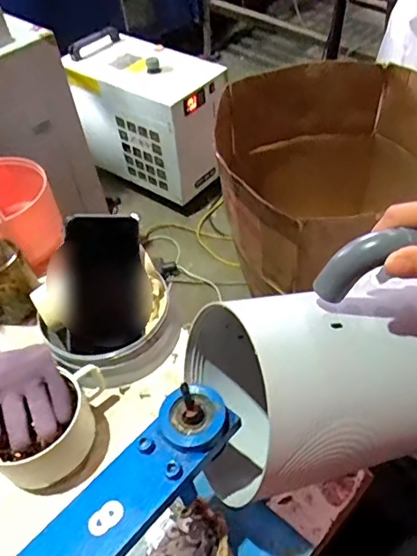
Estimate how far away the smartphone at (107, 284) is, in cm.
59.3
